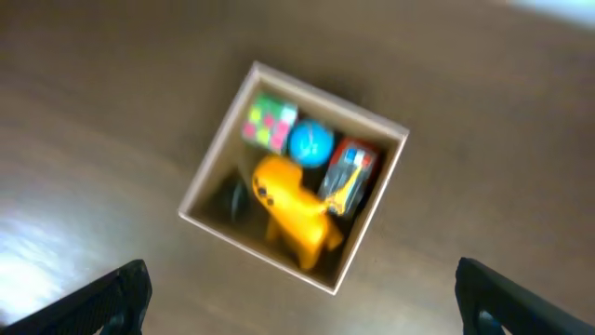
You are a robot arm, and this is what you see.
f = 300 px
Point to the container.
(x=216, y=159)
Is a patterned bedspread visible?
no
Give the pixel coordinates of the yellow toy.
(x=293, y=209)
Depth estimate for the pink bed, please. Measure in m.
The camera can't see the pink bed from here.
